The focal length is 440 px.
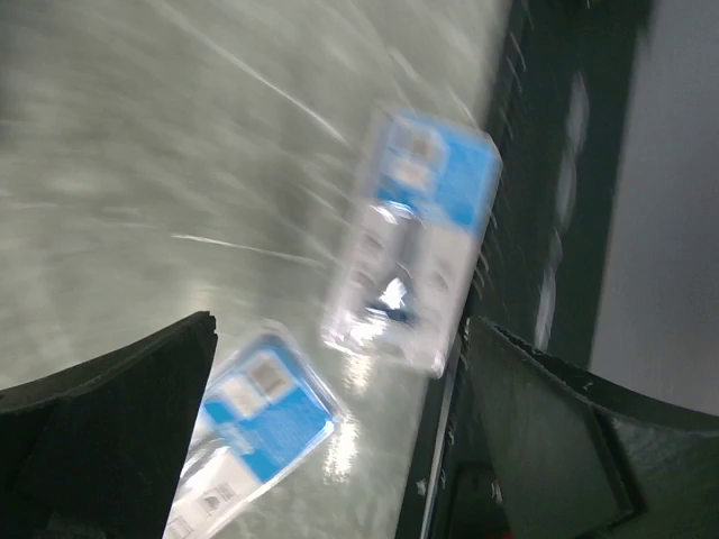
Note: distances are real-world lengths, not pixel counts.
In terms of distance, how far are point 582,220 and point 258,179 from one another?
11.18 inches

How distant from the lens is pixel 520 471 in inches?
3.96

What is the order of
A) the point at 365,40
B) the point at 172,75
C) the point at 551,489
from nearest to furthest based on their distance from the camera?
the point at 551,489
the point at 172,75
the point at 365,40

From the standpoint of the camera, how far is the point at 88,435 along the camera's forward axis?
0.264 feet

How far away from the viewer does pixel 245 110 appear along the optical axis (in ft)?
1.12

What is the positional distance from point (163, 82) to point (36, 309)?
0.626ft

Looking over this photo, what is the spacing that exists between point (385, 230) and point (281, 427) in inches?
6.79

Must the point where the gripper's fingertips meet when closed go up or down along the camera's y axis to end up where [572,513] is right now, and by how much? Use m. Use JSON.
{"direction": "down", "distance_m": 0.025}

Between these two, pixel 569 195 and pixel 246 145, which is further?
pixel 569 195

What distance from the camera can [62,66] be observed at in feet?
1.04

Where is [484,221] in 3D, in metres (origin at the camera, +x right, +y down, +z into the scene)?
(0.109, -0.044, 0.379)

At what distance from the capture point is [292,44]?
13.70 inches

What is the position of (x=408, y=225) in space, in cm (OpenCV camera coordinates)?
(4.1, -3.9, 36.3)

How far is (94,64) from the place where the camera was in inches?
12.60

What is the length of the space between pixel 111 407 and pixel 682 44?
1.781 feet

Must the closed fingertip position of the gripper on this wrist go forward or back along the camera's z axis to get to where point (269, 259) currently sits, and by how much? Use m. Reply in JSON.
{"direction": "forward", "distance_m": 0.195}

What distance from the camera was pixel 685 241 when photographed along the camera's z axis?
41.7 centimetres

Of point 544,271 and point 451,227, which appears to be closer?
point 451,227

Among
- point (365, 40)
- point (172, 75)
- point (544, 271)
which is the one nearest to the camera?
point (172, 75)

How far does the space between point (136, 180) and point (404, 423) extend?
286 millimetres

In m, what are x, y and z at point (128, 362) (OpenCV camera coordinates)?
(-0.051, 0.020, 0.098)

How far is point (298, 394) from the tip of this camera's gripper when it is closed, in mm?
196

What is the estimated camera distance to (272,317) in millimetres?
345

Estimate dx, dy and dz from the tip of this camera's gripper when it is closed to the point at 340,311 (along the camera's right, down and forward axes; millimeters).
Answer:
(-8, 14, 205)

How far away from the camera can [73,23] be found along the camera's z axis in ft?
1.04

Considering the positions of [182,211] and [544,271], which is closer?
[182,211]

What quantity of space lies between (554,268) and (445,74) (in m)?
0.19
